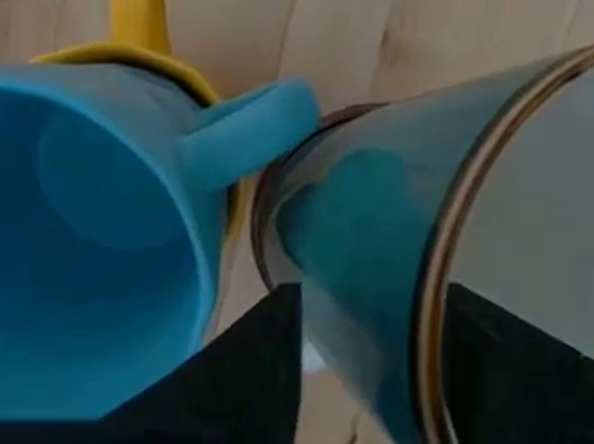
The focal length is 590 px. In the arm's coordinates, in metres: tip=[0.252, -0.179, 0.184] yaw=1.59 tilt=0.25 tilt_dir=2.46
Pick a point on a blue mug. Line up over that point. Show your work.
Blue mug: at (15, 205)
Where the gripper would land: (374, 312)
Offset right in the picture ~ -0.094 m
Offset up in the picture ~ 0.010 m
Picture right, in the arm's axes = (cos(yaw), sin(yaw)) = (cos(1.59), sin(1.59)) = (-0.019, 1.000)
Picture up, in the arm's axes = (-sin(yaw), cos(yaw)) = (-1.000, -0.019)
Move = offset right * picture right + offset up * picture up = -0.094 * (-0.019, 1.000) + 0.010 * (-1.000, -0.019) = (-0.008, -0.094) m
Target = tip + move = (0.252, -0.179) + (-0.008, -0.094) = (0.244, -0.273) m
Distance to move = sqrt((-0.008)**2 + (-0.094)**2) = 0.094 m
Lined up to begin with (within 0.02 m)? 0.094 >= 0.02, so no
